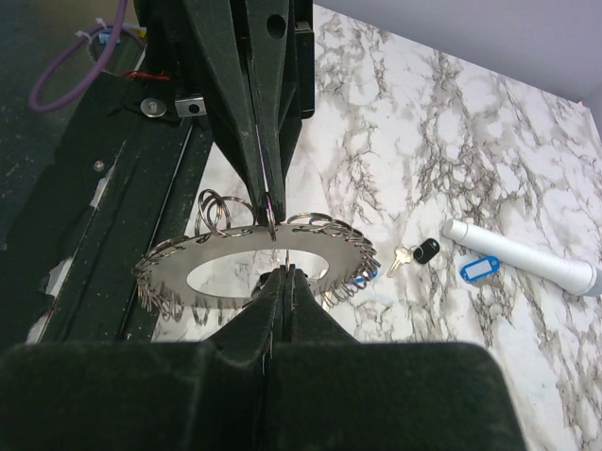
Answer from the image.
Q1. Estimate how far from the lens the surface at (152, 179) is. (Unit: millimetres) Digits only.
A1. 421

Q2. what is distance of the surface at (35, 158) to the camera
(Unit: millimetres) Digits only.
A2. 390

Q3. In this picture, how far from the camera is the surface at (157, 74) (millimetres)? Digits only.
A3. 475

